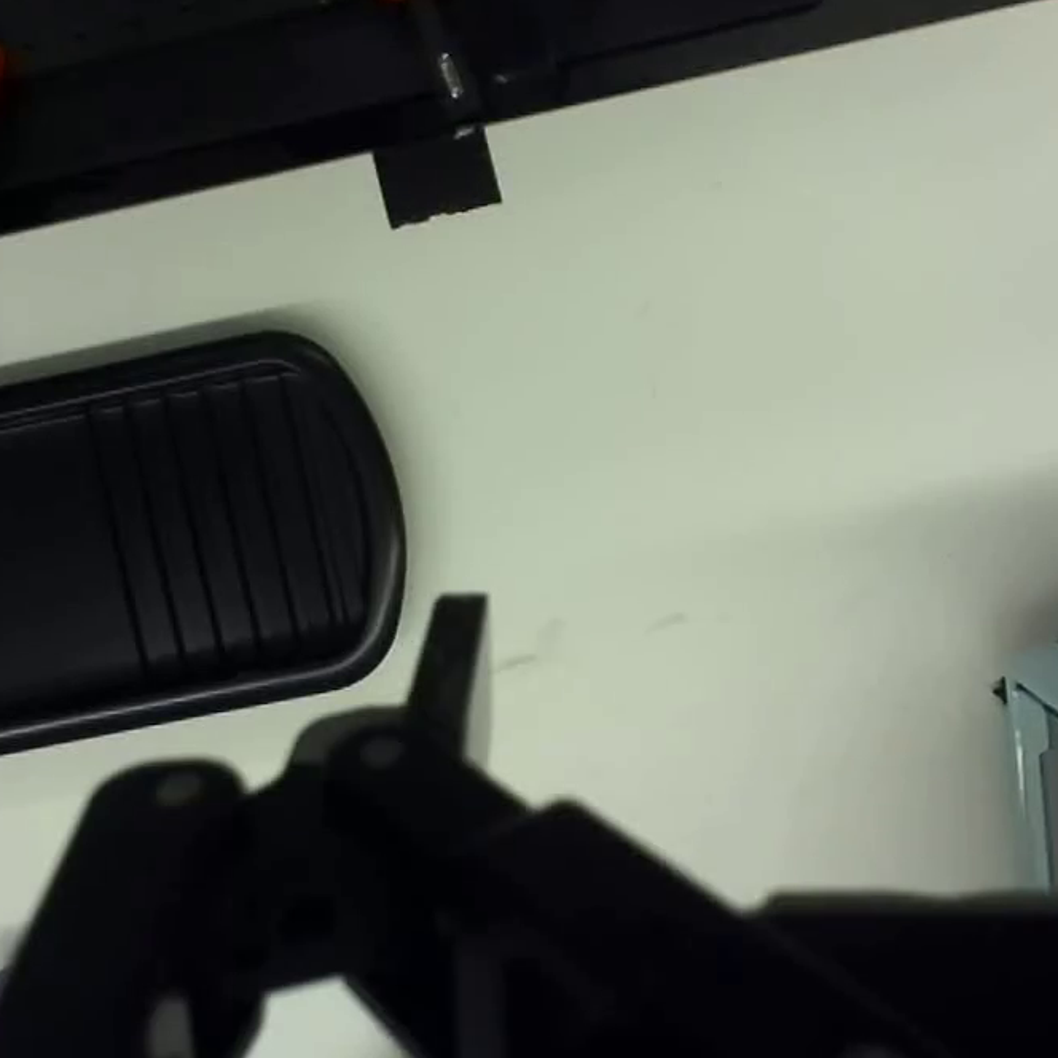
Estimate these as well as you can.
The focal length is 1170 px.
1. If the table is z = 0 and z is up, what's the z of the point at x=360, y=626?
Its height is 0.016 m.
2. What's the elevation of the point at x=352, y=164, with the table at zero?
Its height is 0.000 m.
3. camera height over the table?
The camera is at 0.510 m.
